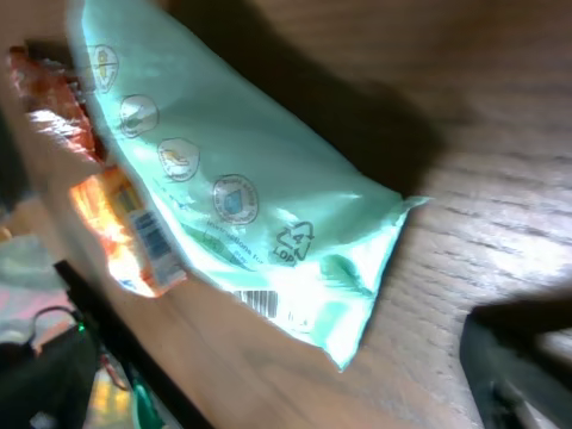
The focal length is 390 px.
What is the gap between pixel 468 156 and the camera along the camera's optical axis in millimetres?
79

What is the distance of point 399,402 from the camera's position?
0.13 meters

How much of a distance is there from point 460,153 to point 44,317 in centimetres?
116.4

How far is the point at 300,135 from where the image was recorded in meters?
0.10

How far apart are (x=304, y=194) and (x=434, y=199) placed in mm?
30

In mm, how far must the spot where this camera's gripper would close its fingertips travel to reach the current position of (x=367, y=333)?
43

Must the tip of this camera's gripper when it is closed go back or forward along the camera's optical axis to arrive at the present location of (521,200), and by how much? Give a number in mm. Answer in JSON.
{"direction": "back", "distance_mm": 20}

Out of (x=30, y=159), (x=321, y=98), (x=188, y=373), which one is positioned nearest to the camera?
(x=321, y=98)

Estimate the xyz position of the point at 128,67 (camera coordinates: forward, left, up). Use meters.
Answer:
(0.101, 0.042, 0.039)

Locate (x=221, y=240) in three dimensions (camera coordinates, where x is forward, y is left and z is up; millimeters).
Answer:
(96, 16, -6)

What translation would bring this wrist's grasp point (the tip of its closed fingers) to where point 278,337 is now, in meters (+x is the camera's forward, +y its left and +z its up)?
(0.079, 0.000, -0.021)

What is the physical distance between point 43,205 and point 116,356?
0.25 m

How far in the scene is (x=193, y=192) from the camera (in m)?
0.09

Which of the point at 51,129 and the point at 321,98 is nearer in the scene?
the point at 321,98

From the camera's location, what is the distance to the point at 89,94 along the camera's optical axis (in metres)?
0.19

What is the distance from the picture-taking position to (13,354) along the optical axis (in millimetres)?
444

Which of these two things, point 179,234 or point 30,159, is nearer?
point 179,234

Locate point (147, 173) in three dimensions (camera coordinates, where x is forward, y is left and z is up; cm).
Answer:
(10.1, 3.7, 1.1)

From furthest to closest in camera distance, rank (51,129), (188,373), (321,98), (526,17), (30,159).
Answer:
(30,159) > (188,373) > (51,129) > (321,98) > (526,17)

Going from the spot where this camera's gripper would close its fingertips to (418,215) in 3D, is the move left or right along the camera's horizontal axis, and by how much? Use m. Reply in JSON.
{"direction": "right", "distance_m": 0.035}

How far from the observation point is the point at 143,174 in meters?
0.10

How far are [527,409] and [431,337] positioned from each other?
0.03 metres

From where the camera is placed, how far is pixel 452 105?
0.08 m

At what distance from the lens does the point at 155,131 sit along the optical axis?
0.10 m

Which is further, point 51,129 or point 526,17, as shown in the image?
point 51,129

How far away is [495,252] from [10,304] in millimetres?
1136

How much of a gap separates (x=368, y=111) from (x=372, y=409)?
0.11 meters
